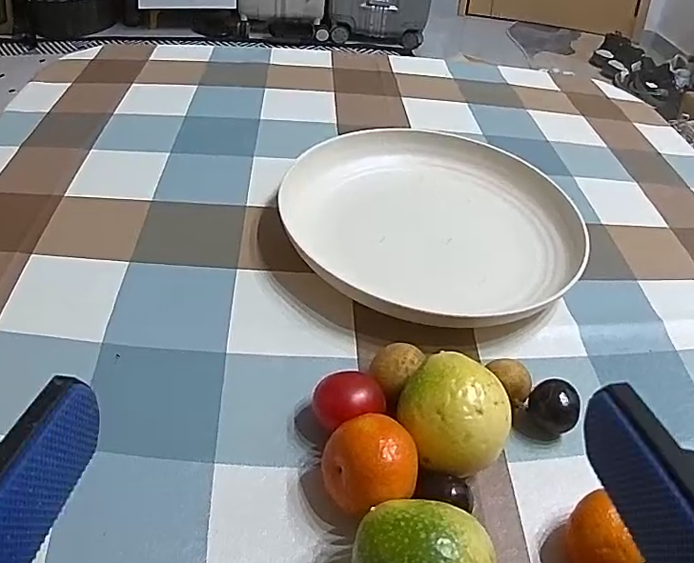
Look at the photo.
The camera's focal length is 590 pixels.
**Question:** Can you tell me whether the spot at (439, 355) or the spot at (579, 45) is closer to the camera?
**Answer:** The spot at (439, 355)

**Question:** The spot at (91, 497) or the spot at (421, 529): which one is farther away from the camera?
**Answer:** The spot at (91, 497)

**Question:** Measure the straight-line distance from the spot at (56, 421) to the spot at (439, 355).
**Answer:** 179 millimetres

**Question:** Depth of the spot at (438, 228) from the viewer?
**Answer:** 384 millimetres

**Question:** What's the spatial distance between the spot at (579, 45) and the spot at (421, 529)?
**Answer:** 2480 millimetres

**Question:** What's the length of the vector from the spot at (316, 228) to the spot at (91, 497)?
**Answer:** 211 millimetres

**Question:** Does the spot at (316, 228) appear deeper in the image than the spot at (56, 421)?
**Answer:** Yes

